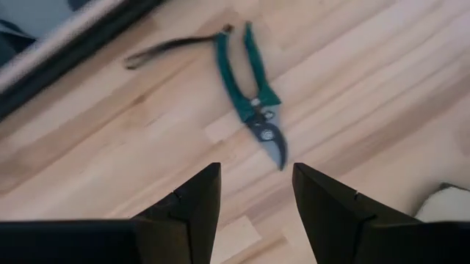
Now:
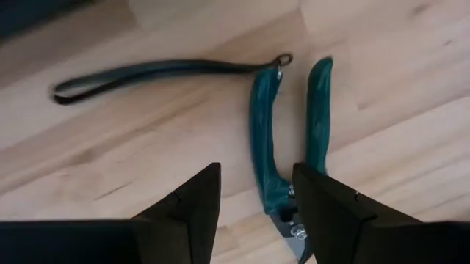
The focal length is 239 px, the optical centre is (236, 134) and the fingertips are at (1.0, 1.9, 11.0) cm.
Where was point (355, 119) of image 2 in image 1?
[281, 56]
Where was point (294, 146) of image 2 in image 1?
[249, 78]
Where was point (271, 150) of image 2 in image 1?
[235, 83]
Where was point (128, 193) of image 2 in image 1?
[164, 119]
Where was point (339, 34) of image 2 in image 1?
[256, 11]
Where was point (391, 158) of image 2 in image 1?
[318, 78]
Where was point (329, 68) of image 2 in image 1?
[250, 26]
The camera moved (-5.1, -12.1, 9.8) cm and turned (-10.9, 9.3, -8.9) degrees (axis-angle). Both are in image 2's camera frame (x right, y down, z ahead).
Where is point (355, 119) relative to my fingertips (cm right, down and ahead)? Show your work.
Same point in image 1: (281, 56)
Lens distortion: small
Corrected for the turn = (281, 56) rotated by (10.9, -9.3, 8.9) degrees = (260, 10)
Shift in y = 10 - 119 = -109 px
Pixels from centre = 10 - 134 = -124 px
Depth = (focal length × move down - pixels from centre × move ahead) / shift = (239 × (-12.1) - (-124) × 9.8) / (-109) = (-2891.9 - (-1215.2)) / (-109) = -1676.7 / (-109) = 15.4 cm
Right of the camera = (x - centre x) × depth / focal length = (355 - 236) × 15.4 / 239 = 7.7 cm
Down from the camera = (y - centre y) × depth / focal length = (119 - 134) × 15.4 / 239 = -1.0 cm
From the fingertips = (right, down, depth) - fingertips = (7.7, -1.0, 15.4) - (1.0, 1.9, 11.0) = (6.7, -2.9, 4.4) cm
Between the fingers? no
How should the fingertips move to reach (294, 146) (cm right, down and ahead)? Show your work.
Same point in image 1: (249, 78)
Lens distortion: small
Corrected for the turn = (249, 78) rotated by (10.9, -9.3, 8.9) degrees = (223, 27)
Shift in y = 27 - 146 = -119 px
Pixels from centre = 27 - 134 = -107 px
Depth = (focal length × move down - pixels from centre × move ahead) / shift = (239 × (-12.1) - (-107) × 9.8) / (-119) = (-2891.9 - (-1048.6)) / (-119) = -1843.3 / (-119) = 15.5 cm
Right of the camera = (x - centre x) × depth / focal length = (294 - 236) × 15.5 / 239 = 3.8 cm
Down from the camera = (y - centre y) × depth / focal length = (146 - 134) × 15.5 / 239 = 0.8 cm
From the fingertips = (right, down, depth) - fingertips = (3.8, 0.8, 15.5) - (1.0, 1.9, 11.0) = (2.8, -1.1, 4.5) cm
Between the fingers? no
